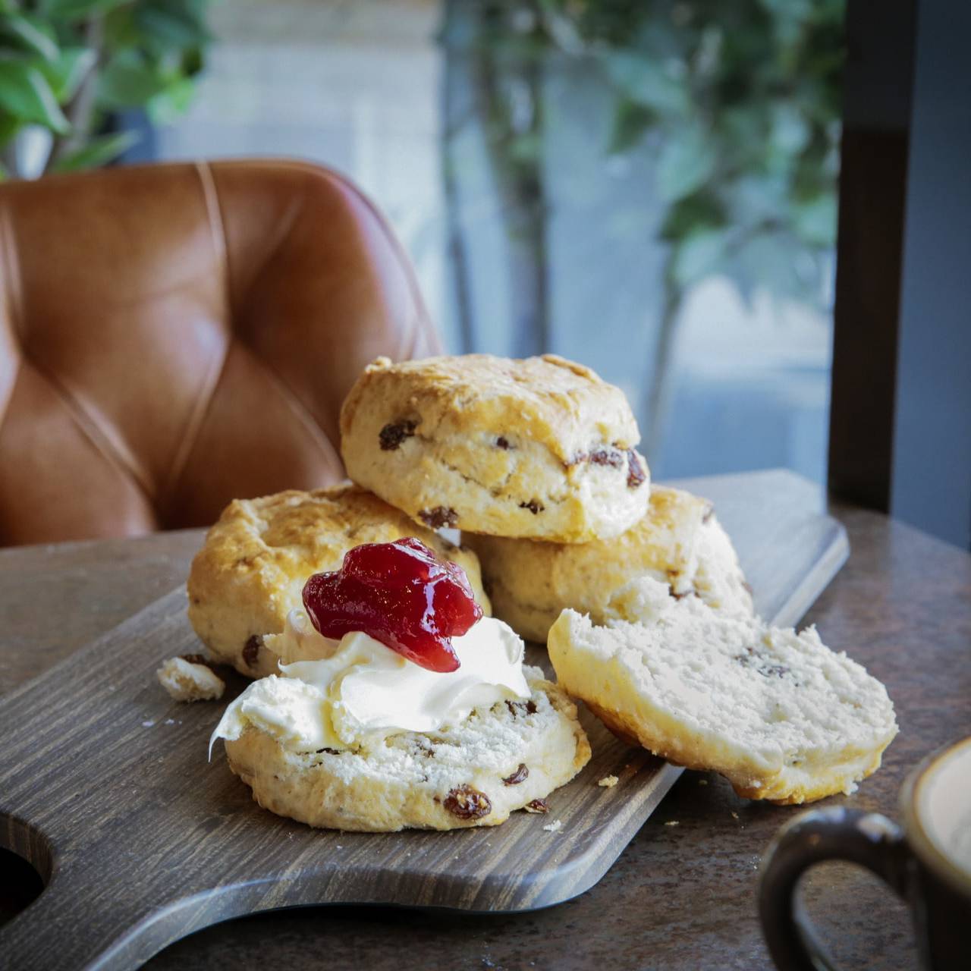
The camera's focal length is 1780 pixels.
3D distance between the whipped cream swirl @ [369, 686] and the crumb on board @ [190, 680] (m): 0.065
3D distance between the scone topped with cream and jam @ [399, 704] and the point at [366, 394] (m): 0.101
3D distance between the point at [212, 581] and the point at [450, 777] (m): 0.095
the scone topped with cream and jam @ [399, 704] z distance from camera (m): 0.351
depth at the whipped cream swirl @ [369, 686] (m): 0.350
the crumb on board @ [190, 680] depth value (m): 0.398
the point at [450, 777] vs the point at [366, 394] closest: point at [450, 777]
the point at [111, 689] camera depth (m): 0.406
